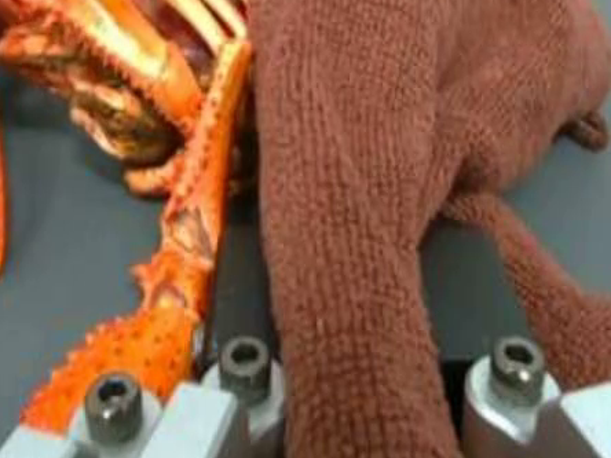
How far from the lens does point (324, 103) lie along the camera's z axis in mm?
113

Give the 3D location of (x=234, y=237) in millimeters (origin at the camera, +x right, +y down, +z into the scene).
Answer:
(-14, 1, 122)

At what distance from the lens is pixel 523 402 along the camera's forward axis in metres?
0.09

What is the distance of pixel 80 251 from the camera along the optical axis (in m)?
0.16

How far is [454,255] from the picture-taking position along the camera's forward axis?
4.74 inches

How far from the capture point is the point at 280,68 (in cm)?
11.9

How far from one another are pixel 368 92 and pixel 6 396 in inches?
3.33

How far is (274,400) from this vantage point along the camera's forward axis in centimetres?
9.5

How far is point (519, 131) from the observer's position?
0.496 feet

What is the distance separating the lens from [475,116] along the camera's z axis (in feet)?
0.47

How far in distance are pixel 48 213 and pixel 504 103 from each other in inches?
4.36

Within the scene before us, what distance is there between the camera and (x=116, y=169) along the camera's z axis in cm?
17.7

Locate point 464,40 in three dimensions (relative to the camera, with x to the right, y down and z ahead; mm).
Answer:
(34, -31, 146)

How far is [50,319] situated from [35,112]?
2.43 inches

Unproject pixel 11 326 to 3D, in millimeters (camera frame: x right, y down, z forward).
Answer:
(-65, 16, 144)
